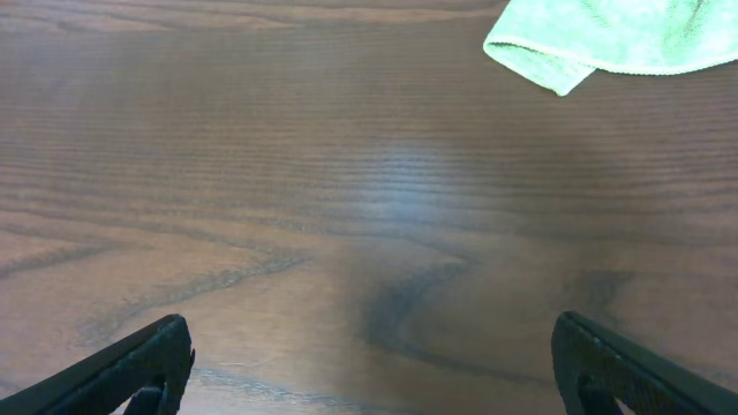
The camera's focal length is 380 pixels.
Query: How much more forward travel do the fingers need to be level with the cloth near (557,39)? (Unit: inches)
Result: 7.6 inches.
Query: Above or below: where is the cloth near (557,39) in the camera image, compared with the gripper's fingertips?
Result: Above.
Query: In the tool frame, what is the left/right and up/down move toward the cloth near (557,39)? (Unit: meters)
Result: 0.123 meters to the right, then 0.069 meters up.
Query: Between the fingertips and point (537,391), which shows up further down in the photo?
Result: Point (537,391).
